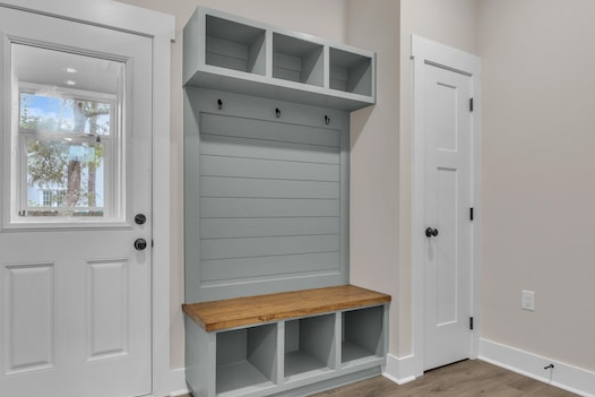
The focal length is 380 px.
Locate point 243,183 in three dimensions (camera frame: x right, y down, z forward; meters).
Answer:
(-0.35, -0.09, 2.43)

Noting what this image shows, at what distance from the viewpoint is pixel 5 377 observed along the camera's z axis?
5.65 ft

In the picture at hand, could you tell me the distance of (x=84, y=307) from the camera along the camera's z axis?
1921 millimetres

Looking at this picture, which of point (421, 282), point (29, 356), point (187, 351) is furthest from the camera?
point (421, 282)

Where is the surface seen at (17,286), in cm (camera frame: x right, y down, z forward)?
(-137, 43, 177)

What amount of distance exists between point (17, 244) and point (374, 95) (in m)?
2.28

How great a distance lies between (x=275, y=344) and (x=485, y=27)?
268cm

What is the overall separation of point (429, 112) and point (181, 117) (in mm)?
1633

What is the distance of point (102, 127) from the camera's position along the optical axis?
2.02m

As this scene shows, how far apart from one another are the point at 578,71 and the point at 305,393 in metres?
2.51

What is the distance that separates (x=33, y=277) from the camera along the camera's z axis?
1.81 metres

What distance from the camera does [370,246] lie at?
267cm

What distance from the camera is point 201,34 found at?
203 centimetres

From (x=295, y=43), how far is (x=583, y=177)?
1.90m

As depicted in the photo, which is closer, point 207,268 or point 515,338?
point 207,268

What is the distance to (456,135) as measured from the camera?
2.82 m

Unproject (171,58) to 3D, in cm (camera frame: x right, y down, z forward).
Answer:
(-73, -81, 220)

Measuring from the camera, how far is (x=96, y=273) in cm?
197

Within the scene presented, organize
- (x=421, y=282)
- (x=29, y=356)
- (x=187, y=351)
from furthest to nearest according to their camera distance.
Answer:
(x=421, y=282) → (x=187, y=351) → (x=29, y=356)

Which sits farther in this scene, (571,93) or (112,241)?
(571,93)

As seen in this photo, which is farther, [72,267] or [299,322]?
[299,322]

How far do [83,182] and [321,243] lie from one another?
5.17 ft

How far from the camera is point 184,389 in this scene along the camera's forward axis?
7.09 ft
